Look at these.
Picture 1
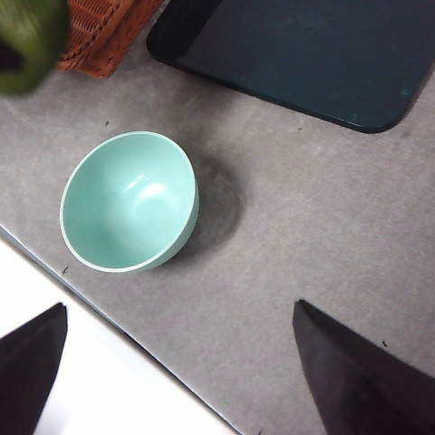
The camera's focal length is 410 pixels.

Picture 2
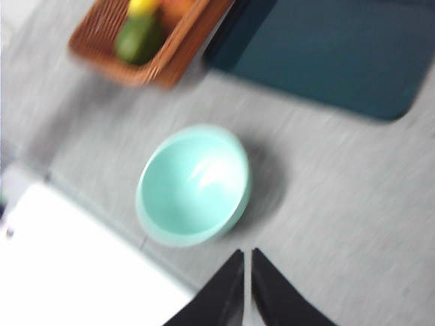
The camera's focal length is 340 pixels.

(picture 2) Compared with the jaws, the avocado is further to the left in the image.
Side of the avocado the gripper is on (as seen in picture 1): right
